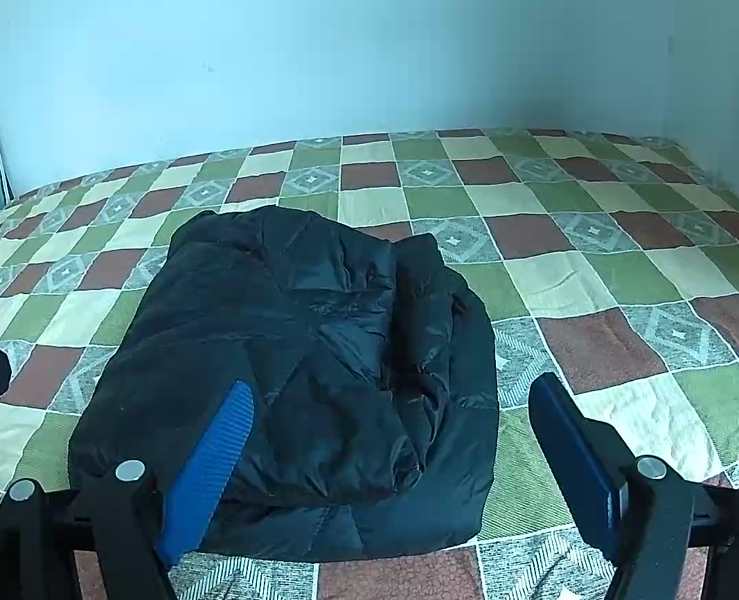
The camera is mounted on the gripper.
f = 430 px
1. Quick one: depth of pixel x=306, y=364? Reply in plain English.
Pixel x=306, y=364 is at a depth of 0.238 meters.
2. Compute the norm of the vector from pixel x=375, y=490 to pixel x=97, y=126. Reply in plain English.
The segment joining pixel x=375, y=490 and pixel x=97, y=126 has a length of 1.115 meters.
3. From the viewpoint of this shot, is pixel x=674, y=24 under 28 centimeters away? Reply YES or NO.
NO.
